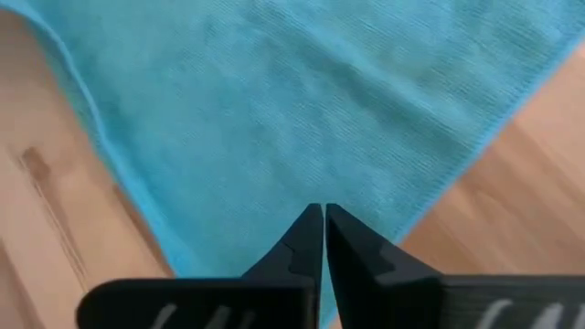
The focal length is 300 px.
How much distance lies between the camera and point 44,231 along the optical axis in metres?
0.184

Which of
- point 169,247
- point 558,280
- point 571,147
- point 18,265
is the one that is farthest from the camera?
point 18,265

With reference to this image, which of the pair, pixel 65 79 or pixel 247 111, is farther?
pixel 65 79

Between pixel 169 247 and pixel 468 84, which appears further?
pixel 169 247

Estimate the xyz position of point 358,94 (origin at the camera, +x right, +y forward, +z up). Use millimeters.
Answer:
(30, 146, 35)

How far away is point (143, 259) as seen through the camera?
0.167m

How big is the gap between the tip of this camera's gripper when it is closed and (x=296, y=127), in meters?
0.058

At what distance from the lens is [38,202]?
18.7 centimetres

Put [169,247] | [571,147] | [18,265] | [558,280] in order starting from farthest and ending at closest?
[18,265] > [169,247] > [571,147] > [558,280]

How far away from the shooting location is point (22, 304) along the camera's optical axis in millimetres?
184

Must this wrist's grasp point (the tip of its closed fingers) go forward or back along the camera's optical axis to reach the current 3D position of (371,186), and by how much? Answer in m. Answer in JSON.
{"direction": "forward", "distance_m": 0.033}

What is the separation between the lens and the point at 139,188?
170 millimetres

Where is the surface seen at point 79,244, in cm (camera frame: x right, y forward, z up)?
(-13.3, 17.8, -4.8)

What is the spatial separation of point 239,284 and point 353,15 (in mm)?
150

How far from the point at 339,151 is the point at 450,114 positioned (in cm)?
5.4

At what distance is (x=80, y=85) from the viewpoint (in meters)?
0.183

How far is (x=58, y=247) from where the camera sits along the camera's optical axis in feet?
0.594

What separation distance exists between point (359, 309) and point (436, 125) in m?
0.101

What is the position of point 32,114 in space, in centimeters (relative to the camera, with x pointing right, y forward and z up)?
(-17.5, 19.3, 3.3)

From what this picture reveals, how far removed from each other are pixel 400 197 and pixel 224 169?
0.091 meters

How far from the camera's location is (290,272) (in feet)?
0.193

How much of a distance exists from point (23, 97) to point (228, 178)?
0.525ft

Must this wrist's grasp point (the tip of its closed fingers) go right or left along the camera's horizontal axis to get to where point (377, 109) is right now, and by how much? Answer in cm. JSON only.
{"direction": "right", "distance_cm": 2.8}

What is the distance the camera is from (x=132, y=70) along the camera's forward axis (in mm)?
177

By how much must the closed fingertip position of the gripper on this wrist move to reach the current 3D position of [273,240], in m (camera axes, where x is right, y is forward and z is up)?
(-0.023, 0.042, -0.020)

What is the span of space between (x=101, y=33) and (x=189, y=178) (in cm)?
11.2
